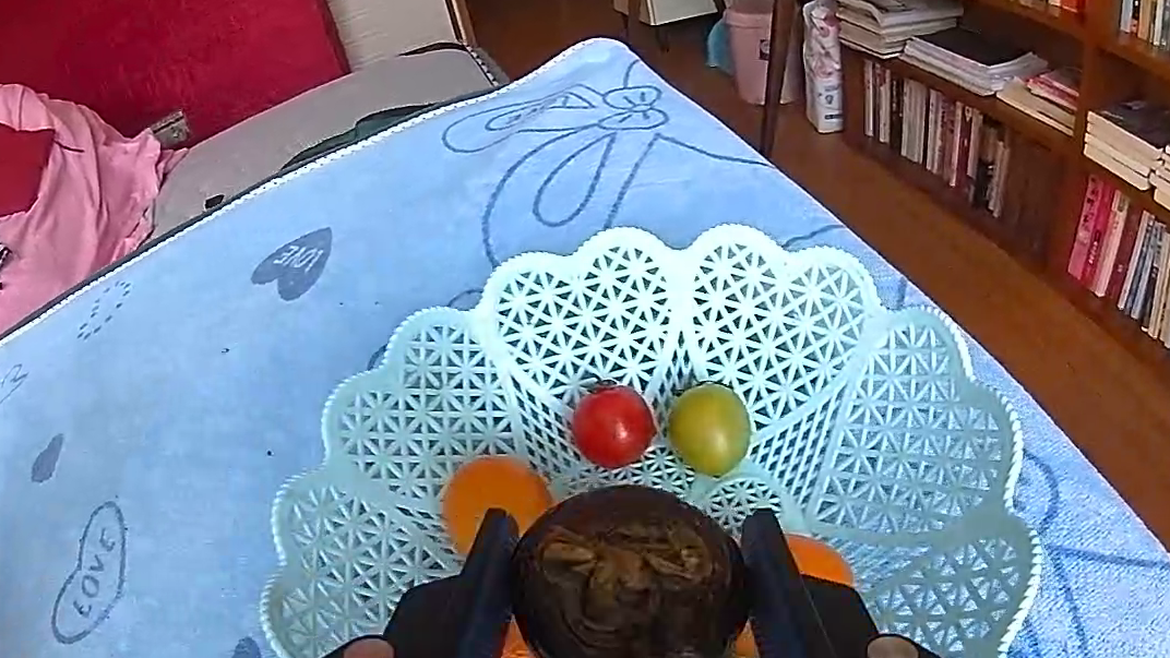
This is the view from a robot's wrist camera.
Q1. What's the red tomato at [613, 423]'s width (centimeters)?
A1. Best guess: 3.0 centimeters.

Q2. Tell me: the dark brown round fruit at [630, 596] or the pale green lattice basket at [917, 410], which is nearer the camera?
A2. Looks like the dark brown round fruit.

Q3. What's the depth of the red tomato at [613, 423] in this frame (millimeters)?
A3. Roughly 230 millimeters.

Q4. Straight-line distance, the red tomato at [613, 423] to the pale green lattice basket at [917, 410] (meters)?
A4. 0.101 meters or so.

